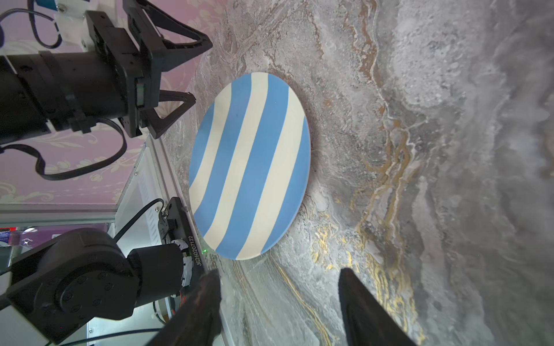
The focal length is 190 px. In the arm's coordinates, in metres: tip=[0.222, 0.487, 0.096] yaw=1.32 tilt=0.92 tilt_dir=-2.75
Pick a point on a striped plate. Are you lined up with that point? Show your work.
Striped plate: at (251, 150)
Spot straight below the gripper: (337, 255)
Error right in the picture ≈ -0.092 m
Error up in the picture ≈ 0.098 m
Picture right, in the arm's axes = (cos(yaw), sin(yaw)) = (cos(1.32), sin(1.32)) = (0.248, 0.969)
Picture up, in the arm's axes = (-sin(yaw), cos(yaw)) = (-0.969, 0.248)
Move = error right × picture right + error up × picture up = -0.092 × (0.248, 0.969) + 0.098 × (-0.969, 0.248) = (-0.118, -0.065) m
Target = tip + move = (0.222, 0.487) + (-0.118, -0.065) = (0.104, 0.422) m
Distance to move = √((-0.118)² + (-0.065)²) = 0.135 m
Lined up (within 0.02 m)? 0.135 ≥ 0.02, so no
